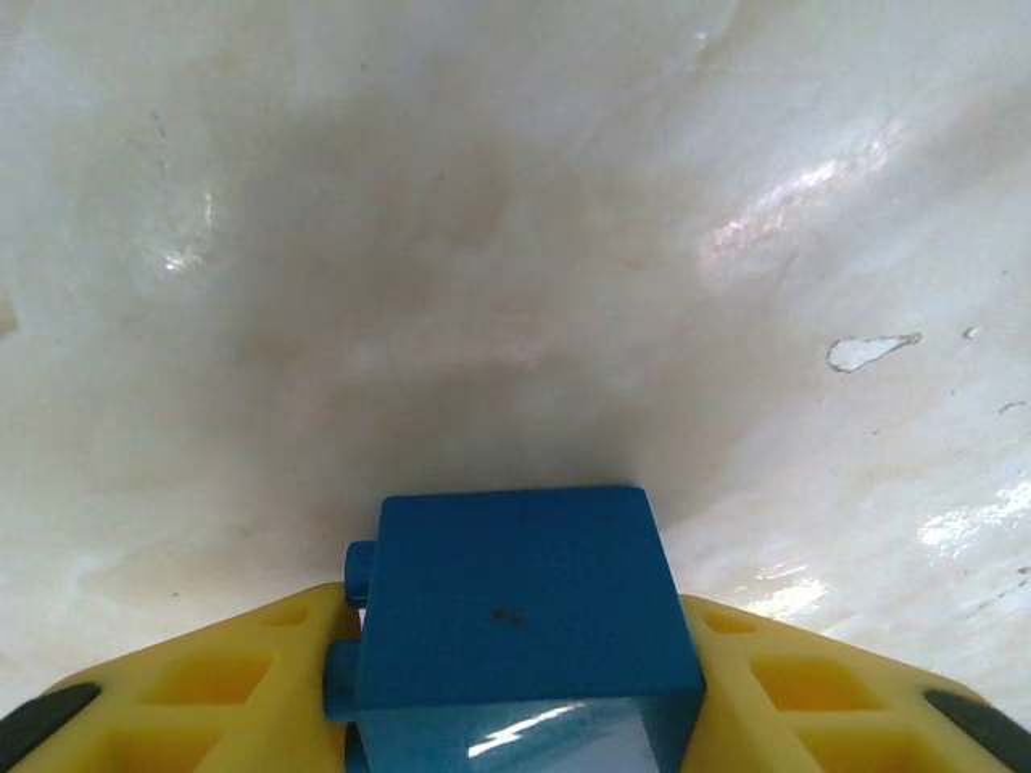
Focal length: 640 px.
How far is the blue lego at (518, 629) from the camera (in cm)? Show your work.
Real size ≈ 3.8 cm
Edge pixels: (363, 629), (687, 629)
Size in pixels = 687 - 363 = 324 px
Depth = focal length · real size / size in pixels = 640 · 3.8 / 324 = 7.5 cm
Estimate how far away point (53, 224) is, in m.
0.066
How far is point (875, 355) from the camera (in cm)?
8.4
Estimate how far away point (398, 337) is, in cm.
7.7
